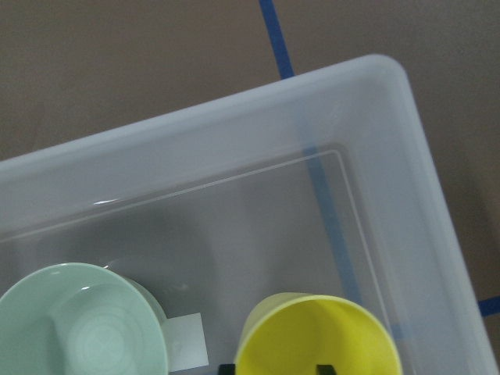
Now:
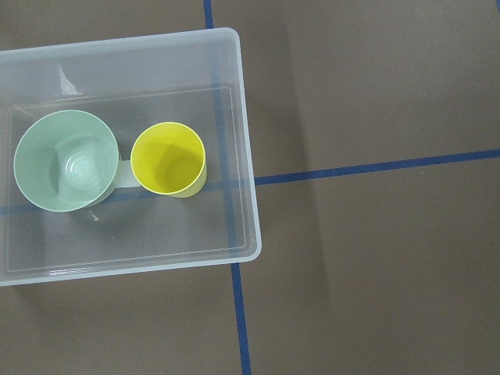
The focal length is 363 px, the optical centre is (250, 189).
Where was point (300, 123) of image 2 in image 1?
[484, 198]
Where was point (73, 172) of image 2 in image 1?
[88, 353]
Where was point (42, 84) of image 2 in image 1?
[4, 213]
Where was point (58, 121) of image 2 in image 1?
[43, 283]
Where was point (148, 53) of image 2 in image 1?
[191, 136]
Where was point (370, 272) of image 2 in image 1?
out of view
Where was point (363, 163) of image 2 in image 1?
out of view
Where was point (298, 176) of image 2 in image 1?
out of view
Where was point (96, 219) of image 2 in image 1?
out of view
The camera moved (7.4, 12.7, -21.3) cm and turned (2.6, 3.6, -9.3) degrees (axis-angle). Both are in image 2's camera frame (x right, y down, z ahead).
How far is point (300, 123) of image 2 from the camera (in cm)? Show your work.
Match in image 1: (484, 198)
Lens distortion: small
Without the rotation = (484, 198) rotated by (-2.6, -3.6, 9.3) degrees = (448, 249)
Disparity in x = 448 - 300 = 148 px
Pixels from centre = 448 - 250 = 198 px
Depth = (focal length * move right - pixels from centre * move ahead) / disparity = (363 * 7.4 - 198 * (-21.3)) / 148 = (2686.2 - (-4217.4)) / 148 = 6903.6 / 148 = 46.6 cm
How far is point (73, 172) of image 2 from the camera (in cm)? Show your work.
Match in image 1: (88, 353)
Lens distortion: small
Without the rotation = (88, 353) rotated by (-2.6, -3.6, 9.3) degrees = (29, 347)
Disparity in y = 347 - 172 = 175 px
Pixels from centre = 347 - 189 = 158 px
Depth = (focal length * move down - pixels from centre * move ahead) / disparity = (363 * 12.7 - 158 * (-21.3)) / 175 = (4610.1 - (-3365.4)) / 175 = 7975.5 / 175 = 45.6 cm
